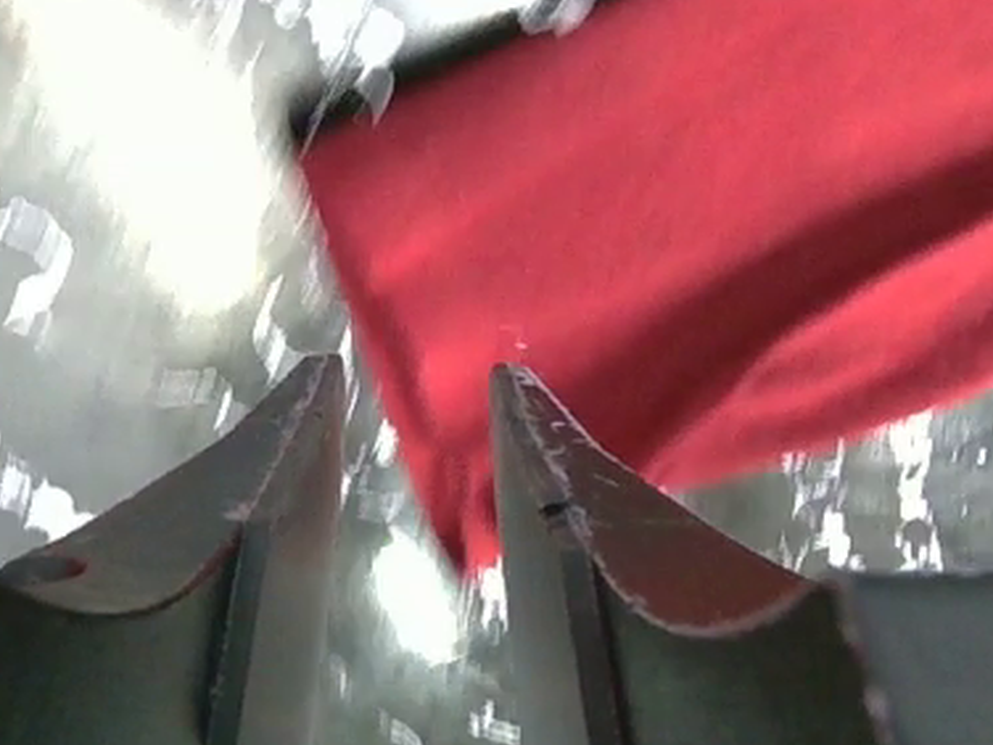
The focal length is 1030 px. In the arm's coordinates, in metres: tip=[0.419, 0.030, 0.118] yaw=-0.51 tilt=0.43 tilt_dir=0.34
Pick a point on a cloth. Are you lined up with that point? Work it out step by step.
Cloth: pixel (875, 154)
Where the gripper would land: (287, 104)
Gap right in the image ≈ 0.159 m
Gap up in the image ≈ -0.029 m
Image right, in the arm's axes = (cos(yaw), sin(yaw)) = (cos(-0.51), sin(-0.51)) = (0.873, -0.488)
Image up, in the arm's axes = (-sin(yaw), cos(yaw)) = (0.488, 0.873)
Move = gap right · image right + gap up · image up = 0.159 · (0.873, -0.488) + (-0.029) · (0.488, 0.873) = (0.125, -0.103) m
Goal = tip + move = (0.419, 0.030) + (0.125, -0.103) = (0.544, -0.073) m
Length of the move = √(0.125² + (-0.103)²) = 0.162 m
Lined up (within 0.02 m)? 0.162 ≥ 0.02, so no
